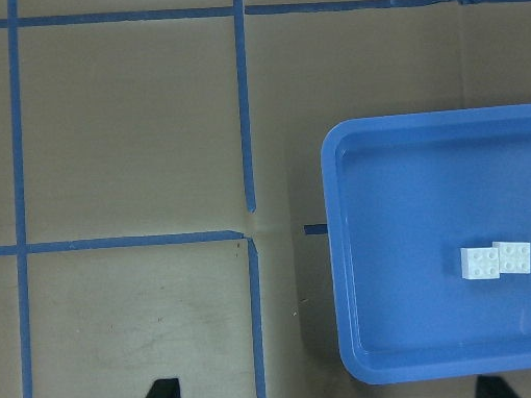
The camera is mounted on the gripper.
The separation between the fingertips and the block at (479,262) measures 14.9 inches.
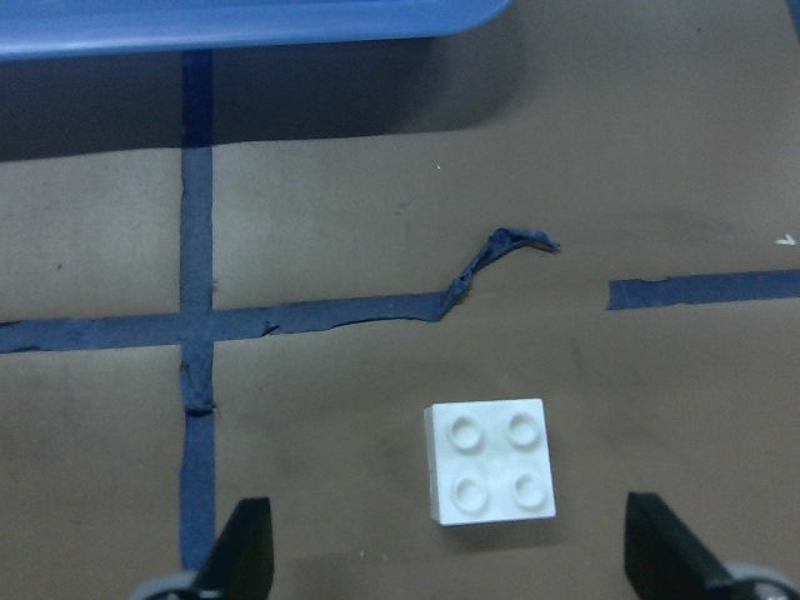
The separation between the fingertips and the block measures 0.8 inches.
